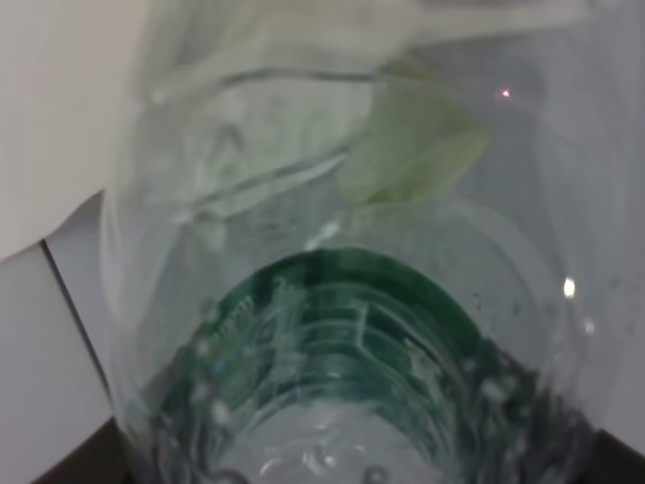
Q1. How far is the point at (x=58, y=171) from where the picture was taken?
A1. 31.7 cm.

Q2. Let me know the depth of the point at (x=24, y=467).
A2. 36.3 cm.

Q3. Measure how far the point at (x=36, y=48) and the point at (x=58, y=171) are from each other.
A3. 9.6 cm.

